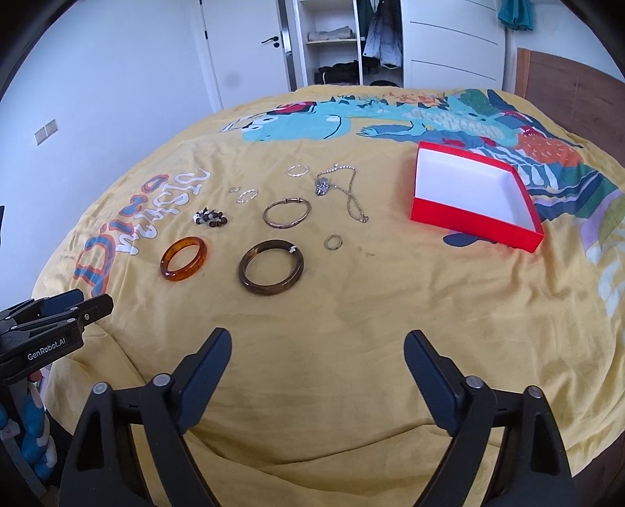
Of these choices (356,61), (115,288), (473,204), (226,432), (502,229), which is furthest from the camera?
(356,61)

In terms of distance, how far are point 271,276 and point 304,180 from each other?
0.692 feet

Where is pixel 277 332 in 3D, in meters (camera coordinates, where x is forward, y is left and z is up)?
(0.219, 0.039, -0.062)

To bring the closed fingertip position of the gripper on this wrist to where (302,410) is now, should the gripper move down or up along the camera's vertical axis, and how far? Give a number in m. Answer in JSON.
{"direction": "down", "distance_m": 0.081}

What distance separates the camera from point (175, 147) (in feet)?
2.305

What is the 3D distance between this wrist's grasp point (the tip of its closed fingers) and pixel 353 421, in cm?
9.6

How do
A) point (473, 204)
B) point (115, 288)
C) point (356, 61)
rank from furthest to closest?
point (356, 61) > point (473, 204) > point (115, 288)

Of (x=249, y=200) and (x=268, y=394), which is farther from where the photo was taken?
(x=249, y=200)

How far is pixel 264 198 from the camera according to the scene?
37.7 centimetres

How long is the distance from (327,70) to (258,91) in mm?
766

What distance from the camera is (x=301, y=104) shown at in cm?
77.4

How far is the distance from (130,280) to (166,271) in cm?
7.0

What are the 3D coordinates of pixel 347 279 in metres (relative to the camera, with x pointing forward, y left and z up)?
(0.254, -0.031, -0.014)

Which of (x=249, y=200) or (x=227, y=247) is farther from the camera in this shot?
(x=249, y=200)

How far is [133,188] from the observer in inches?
20.41

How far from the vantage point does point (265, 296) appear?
0.817ft

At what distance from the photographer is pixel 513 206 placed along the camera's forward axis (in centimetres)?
30.5

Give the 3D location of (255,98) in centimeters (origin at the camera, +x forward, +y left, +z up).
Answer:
(180.8, 59.1, 157.9)

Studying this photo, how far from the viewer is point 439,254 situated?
259mm

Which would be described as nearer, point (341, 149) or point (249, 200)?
point (249, 200)

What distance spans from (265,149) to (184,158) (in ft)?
0.879

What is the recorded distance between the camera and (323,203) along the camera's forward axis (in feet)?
1.150

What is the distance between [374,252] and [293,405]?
18.4 centimetres

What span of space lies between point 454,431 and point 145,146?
213.5 cm

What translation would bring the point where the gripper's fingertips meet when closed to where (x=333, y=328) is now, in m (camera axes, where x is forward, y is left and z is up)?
(0.088, -0.013, -0.021)

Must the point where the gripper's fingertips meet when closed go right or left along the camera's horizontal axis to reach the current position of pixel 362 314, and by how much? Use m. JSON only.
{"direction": "right", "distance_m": 0.041}

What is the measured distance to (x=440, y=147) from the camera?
372mm
